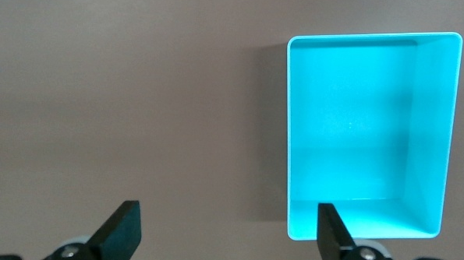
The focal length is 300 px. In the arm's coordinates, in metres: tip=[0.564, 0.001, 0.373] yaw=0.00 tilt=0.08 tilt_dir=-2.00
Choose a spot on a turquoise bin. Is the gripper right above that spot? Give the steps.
Turquoise bin: pixel (371, 97)
Going straight down, the gripper lands at: (249, 93)
Error right in the picture ≈ 0.214 m
Error up in the picture ≈ -0.008 m
Picture right, in the arm's axes = (cos(yaw), sin(yaw)) = (cos(0.00), sin(0.00)) = (1.000, 0.000)
Picture up, in the arm's axes = (-sin(yaw), cos(yaw)) = (0.000, 1.000)
Move = error right · picture right + error up · picture up = 0.214 · (1.000, 0.000) + (-0.008) · (0.000, 1.000) = (0.214, -0.008) m
New position = tip + move = (0.564, 0.001) + (0.214, -0.008) = (0.778, -0.007) m
Distance to move = √(0.214² + (-0.008)²) = 0.214 m
Lined up (within 0.02 m)? 0.214 ≥ 0.02, so no
